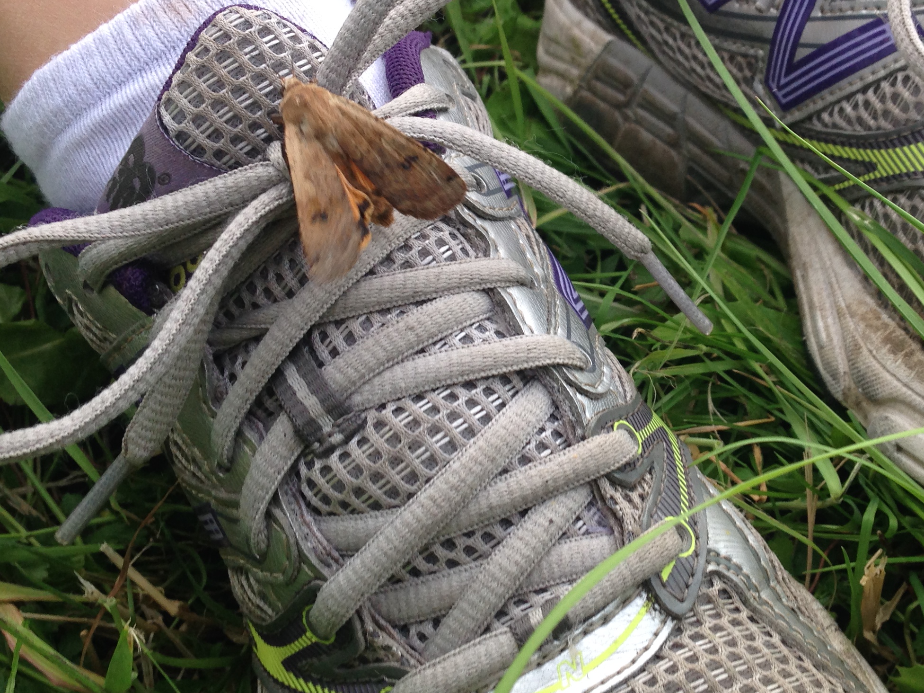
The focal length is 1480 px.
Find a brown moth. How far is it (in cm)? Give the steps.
Position in the image: (354, 176)
Edge pixels: (283, 79), (428, 221)
Apparent span = √((428 - 283)² + (221 - 79)²) = 203 px
Physical span ≈ 4.0 cm
Distance = focal length × physical span / apparent span = 1480 × 4.0 / 203 = 29.2 cm
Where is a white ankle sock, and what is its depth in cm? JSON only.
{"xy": [149, 48], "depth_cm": 33.2}
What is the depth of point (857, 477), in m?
0.395
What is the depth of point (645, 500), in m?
0.333
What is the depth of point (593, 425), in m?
0.333
